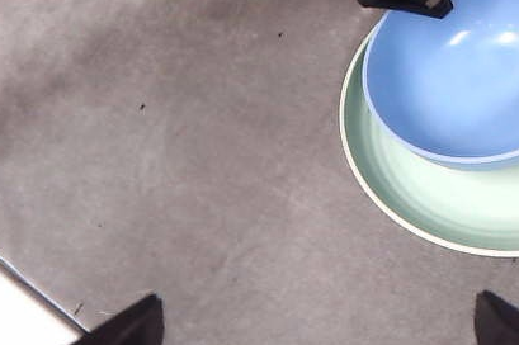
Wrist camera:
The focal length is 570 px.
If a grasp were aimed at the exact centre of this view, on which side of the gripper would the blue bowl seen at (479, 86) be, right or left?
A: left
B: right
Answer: B
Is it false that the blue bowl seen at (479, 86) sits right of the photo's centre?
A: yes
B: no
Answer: B
